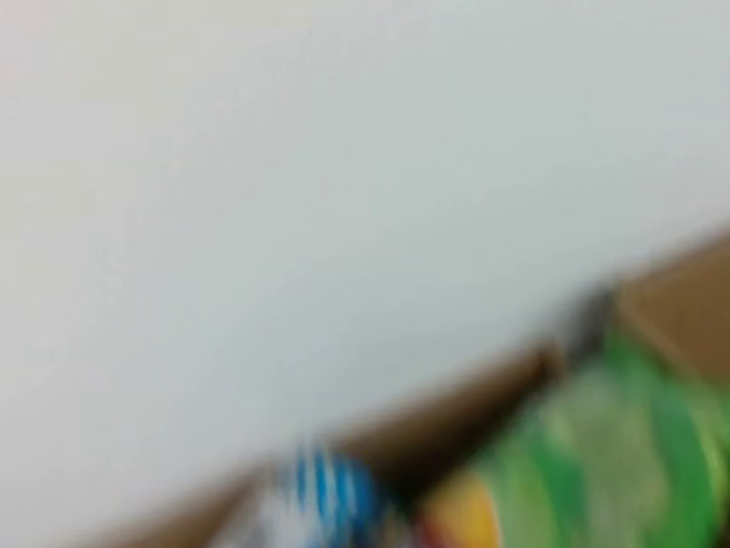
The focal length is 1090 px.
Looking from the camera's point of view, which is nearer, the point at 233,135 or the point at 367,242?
the point at 233,135

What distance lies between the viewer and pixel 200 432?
44.2 centimetres

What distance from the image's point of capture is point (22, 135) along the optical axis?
0.35 metres

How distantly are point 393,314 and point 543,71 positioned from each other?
0.373 feet

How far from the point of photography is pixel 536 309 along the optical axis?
18.69 inches

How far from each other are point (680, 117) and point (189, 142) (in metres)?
0.20

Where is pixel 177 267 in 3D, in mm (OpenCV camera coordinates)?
(-67, -2, 395)

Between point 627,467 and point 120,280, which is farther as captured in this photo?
point 120,280

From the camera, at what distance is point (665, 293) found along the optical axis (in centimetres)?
43.6

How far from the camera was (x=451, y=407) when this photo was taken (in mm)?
471

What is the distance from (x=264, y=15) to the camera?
0.35 metres

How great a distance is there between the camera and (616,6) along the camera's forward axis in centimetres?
40.3

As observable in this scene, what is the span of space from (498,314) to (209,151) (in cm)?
15.5

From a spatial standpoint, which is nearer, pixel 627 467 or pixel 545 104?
pixel 627 467

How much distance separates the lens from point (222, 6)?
1.141ft

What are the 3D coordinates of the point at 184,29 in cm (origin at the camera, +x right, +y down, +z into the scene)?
(-5.6, -7.5, 34.8)

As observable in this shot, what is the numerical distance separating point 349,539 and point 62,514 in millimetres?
133
